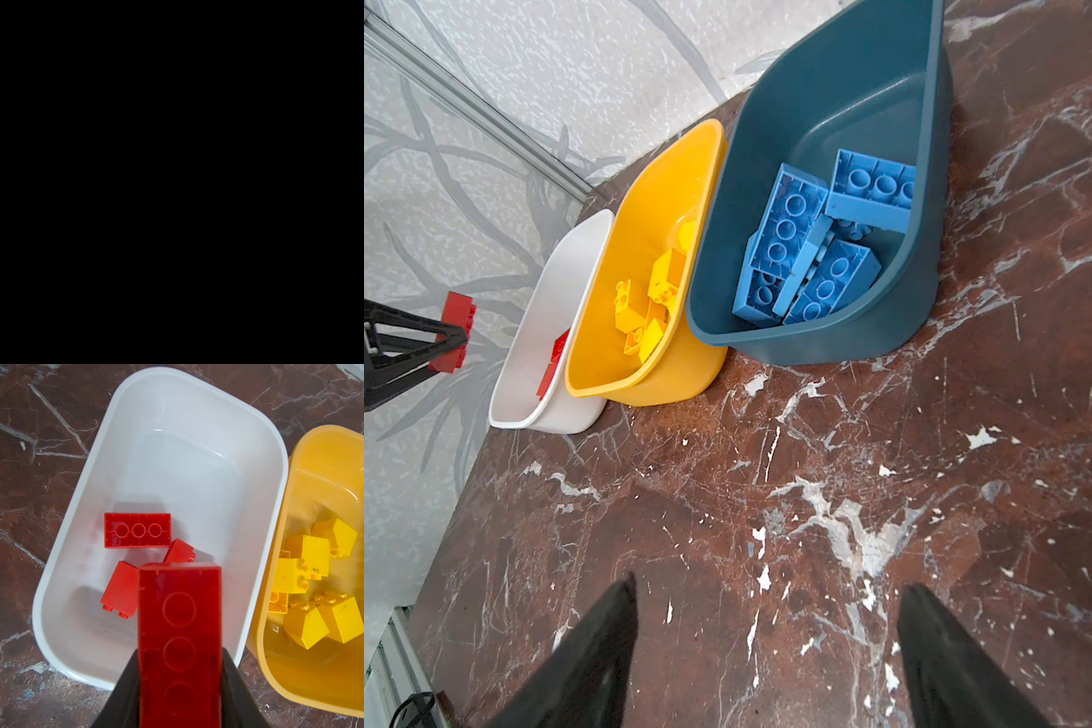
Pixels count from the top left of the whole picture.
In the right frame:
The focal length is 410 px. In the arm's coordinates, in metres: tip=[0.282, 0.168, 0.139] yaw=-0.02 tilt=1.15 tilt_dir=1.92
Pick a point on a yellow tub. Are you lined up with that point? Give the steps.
Yellow tub: pixel (648, 208)
Spot straight below the gripper: (942, 616)
Gap right in the image ≈ -0.210 m
Gap up in the image ≈ 0.367 m
Image right, in the arm's axes = (cos(yaw), sin(yaw)) = (cos(-0.02), sin(-0.02)) = (1.000, -0.020)
Image up, in the arm's axes = (-sin(yaw), cos(yaw)) = (0.020, 1.000)
Move = gap right × image right + gap up × image up = -0.210 × (1.000, -0.020) + 0.367 × (0.020, 1.000) = (-0.203, 0.371) m
Target = tip + move = (0.282, 0.168) + (-0.203, 0.371) = (0.079, 0.539) m
Length of the move = √((-0.203)² + 0.371²) = 0.423 m
Lined up (within 0.02 m)? 0.423 ≥ 0.02, so no
